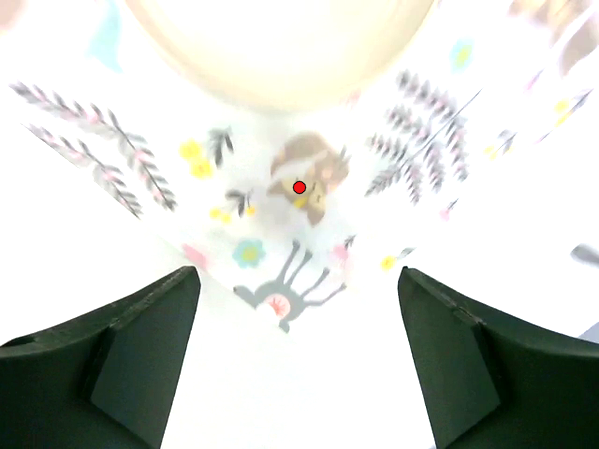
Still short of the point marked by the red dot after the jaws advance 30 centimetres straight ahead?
No

